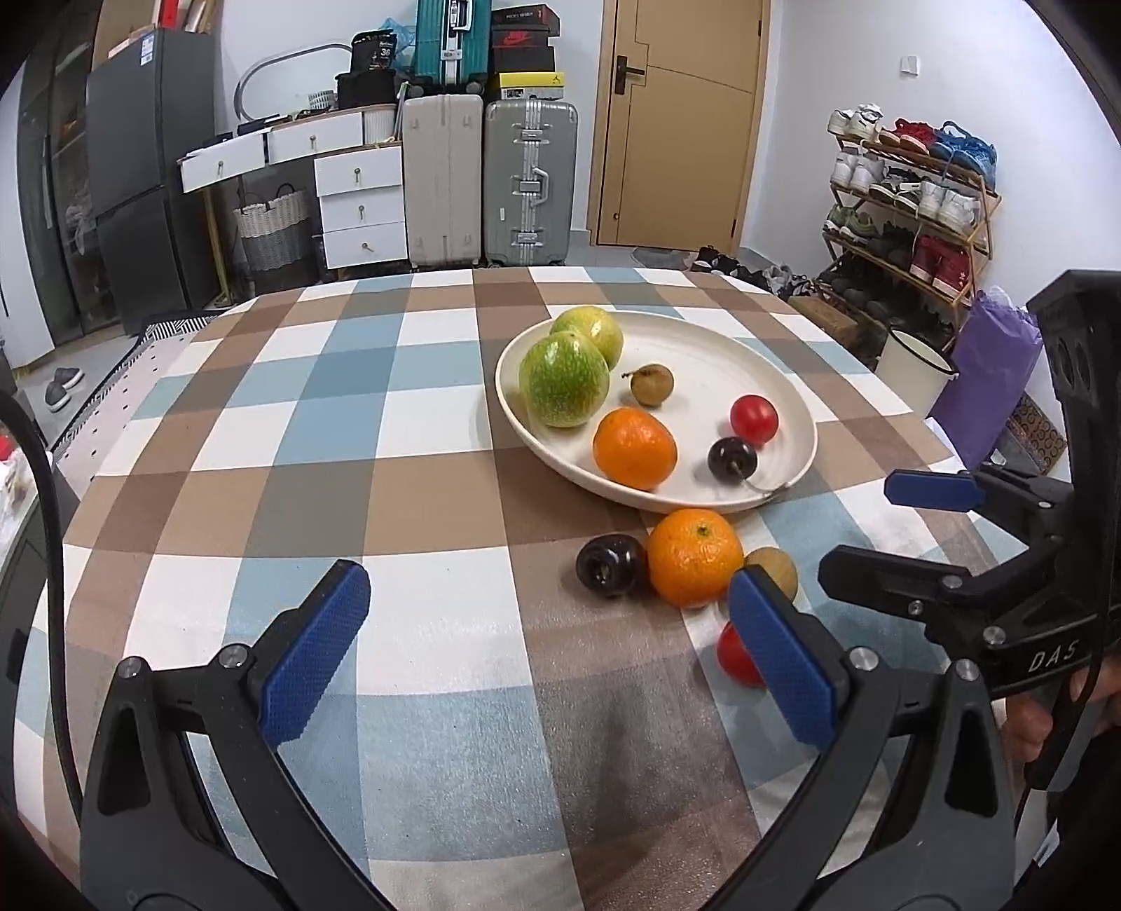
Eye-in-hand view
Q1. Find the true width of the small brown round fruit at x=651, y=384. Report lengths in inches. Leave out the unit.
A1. 1.1

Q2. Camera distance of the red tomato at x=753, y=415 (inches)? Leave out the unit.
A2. 9.0

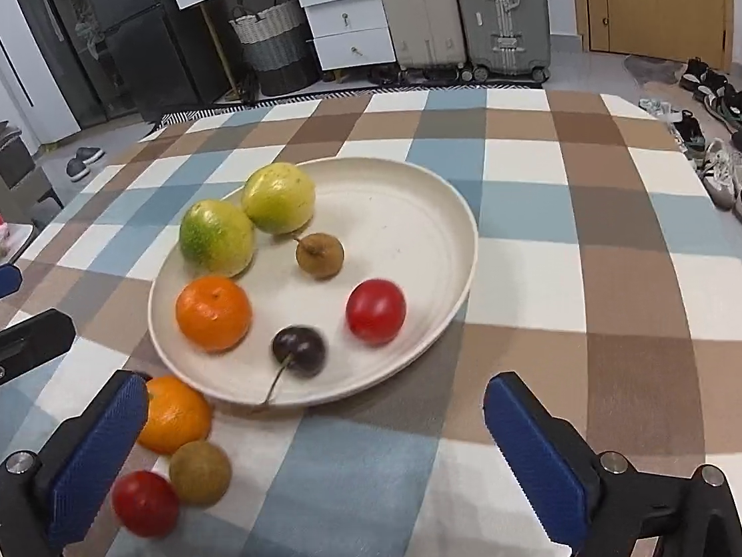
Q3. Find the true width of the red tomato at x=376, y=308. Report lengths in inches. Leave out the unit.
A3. 1.1

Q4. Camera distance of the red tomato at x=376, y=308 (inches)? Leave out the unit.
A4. 7.3

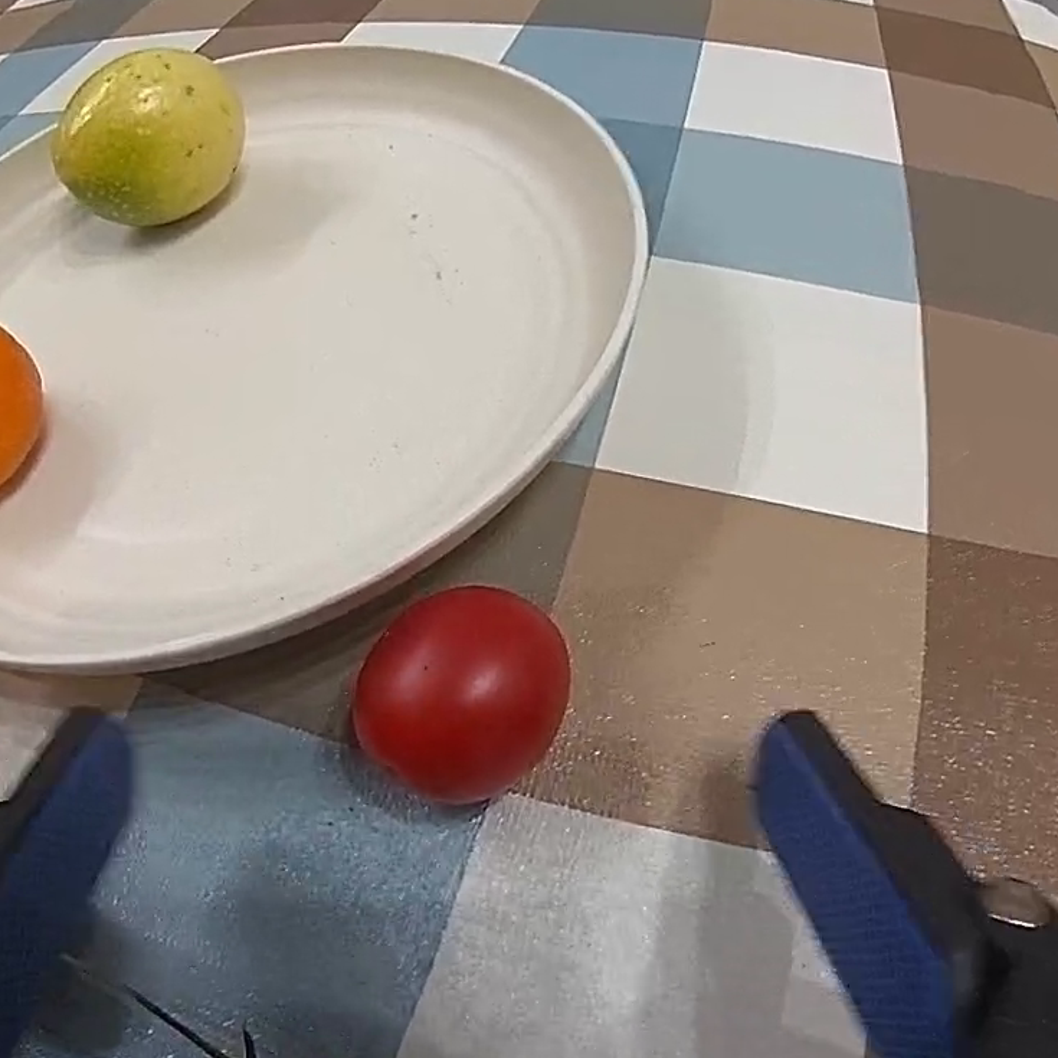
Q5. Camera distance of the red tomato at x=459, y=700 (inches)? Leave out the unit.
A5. 4.5

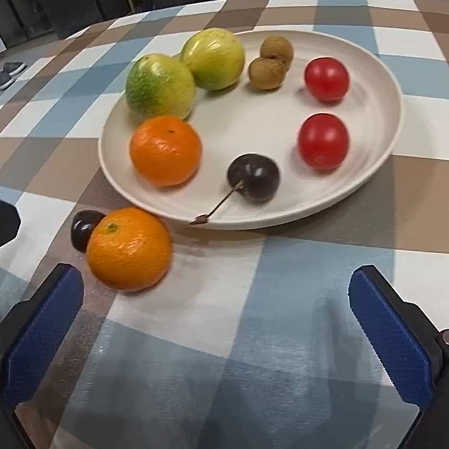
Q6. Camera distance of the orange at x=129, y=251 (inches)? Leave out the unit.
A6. 5.4

